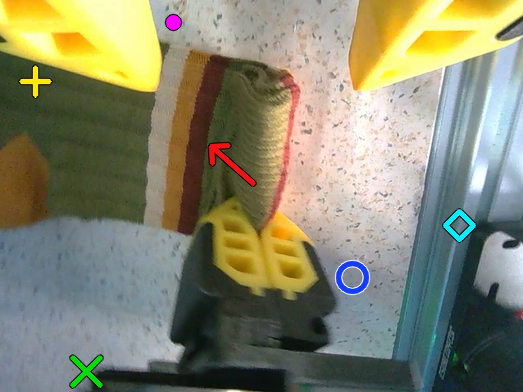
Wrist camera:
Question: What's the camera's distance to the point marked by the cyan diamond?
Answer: 192 mm

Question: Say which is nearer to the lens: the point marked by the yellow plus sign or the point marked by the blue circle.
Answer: the point marked by the yellow plus sign

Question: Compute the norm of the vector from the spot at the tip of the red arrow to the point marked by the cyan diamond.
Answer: 154 mm

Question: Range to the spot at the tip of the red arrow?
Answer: 157 mm

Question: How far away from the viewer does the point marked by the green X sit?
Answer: 216 mm

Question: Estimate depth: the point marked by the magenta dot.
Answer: 144 mm

